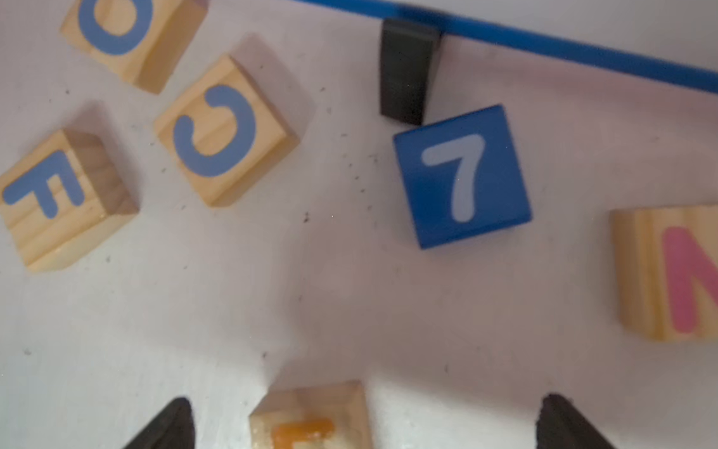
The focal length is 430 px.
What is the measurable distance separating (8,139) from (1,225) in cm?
2.8

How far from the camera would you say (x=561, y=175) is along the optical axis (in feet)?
0.400

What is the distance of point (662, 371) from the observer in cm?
12.1

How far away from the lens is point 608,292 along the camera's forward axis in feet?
0.399

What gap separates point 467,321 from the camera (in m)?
0.129

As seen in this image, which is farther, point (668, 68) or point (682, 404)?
point (682, 404)

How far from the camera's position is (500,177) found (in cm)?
10.9

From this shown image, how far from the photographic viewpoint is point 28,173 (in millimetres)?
135

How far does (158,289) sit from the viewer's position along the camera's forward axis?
0.145 m

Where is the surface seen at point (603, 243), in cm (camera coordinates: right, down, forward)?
(7.0, 0.5, 12.1)

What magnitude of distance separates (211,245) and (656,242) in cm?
12.7

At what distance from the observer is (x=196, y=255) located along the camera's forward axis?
14.2 cm

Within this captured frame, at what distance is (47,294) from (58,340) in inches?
0.59

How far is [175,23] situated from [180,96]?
2.4cm

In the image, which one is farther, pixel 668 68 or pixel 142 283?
pixel 142 283

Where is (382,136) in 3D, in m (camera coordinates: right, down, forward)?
(0.007, -0.026, 0.130)

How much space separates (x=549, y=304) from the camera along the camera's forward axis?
125 mm

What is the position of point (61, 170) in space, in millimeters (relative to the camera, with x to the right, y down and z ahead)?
(-91, -16, 134)

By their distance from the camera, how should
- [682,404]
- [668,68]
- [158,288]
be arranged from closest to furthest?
1. [668,68]
2. [682,404]
3. [158,288]

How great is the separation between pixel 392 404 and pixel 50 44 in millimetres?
161

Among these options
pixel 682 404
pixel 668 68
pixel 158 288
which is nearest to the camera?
pixel 668 68

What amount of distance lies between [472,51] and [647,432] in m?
0.113

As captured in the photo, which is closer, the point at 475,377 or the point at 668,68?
the point at 668,68
